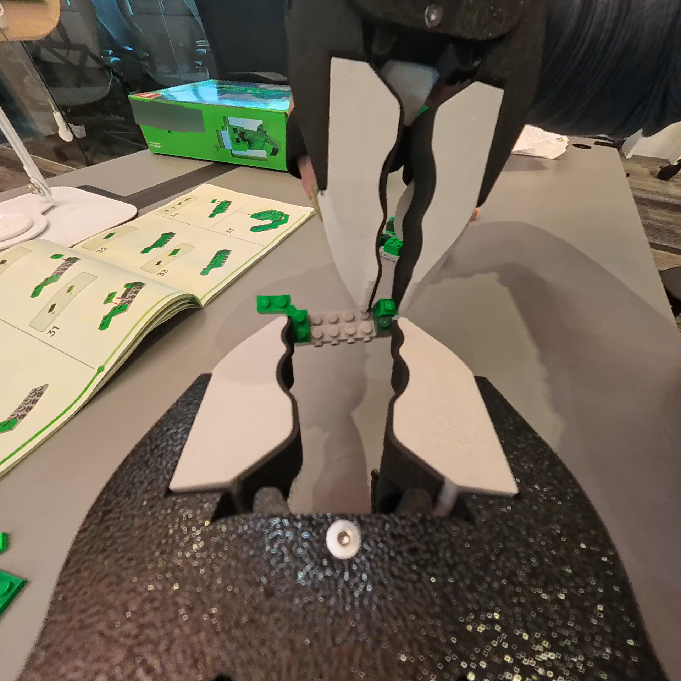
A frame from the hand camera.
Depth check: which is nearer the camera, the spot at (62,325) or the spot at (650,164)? Comparing the spot at (62,325) and the spot at (650,164), the smaller distance from the camera belongs to the spot at (62,325).
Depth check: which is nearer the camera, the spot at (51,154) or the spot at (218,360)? Comparing the spot at (51,154) and the spot at (218,360), the smaller distance from the camera belongs to the spot at (218,360).
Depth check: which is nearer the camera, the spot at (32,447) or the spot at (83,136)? Comparing the spot at (32,447) and the spot at (83,136), the smaller distance from the camera belongs to the spot at (32,447).
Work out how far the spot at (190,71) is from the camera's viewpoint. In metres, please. Seen from the camera, the spot at (190,71) lies at a depth of 2.65 m.
